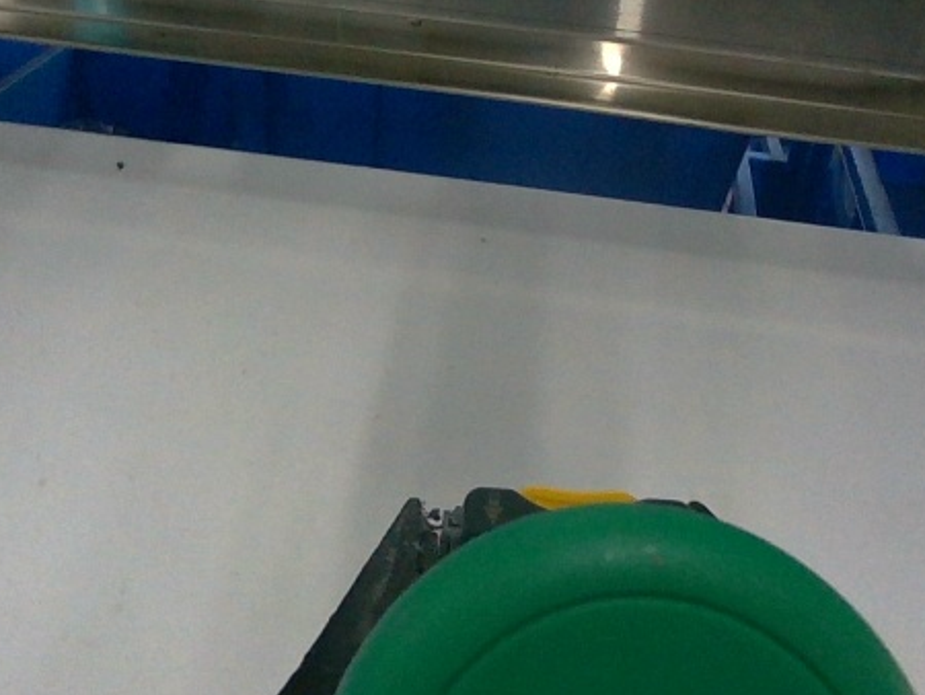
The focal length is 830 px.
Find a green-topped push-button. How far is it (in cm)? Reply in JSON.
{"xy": [625, 675], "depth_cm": 6.4}
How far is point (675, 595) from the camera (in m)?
0.066
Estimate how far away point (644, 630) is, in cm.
6.6
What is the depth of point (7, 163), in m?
0.444
